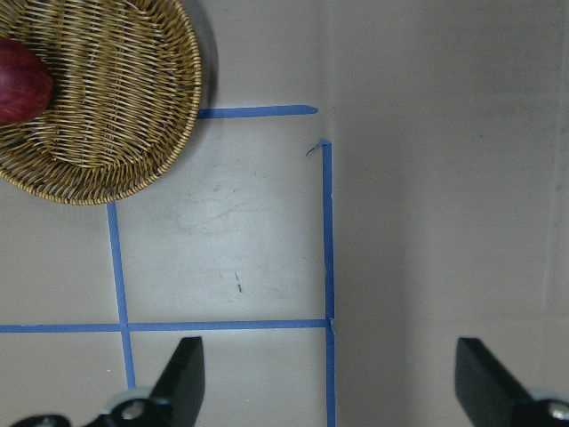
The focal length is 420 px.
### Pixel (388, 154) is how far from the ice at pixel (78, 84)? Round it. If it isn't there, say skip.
skip

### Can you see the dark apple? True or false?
true

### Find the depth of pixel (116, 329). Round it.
It's about 48 centimetres away.

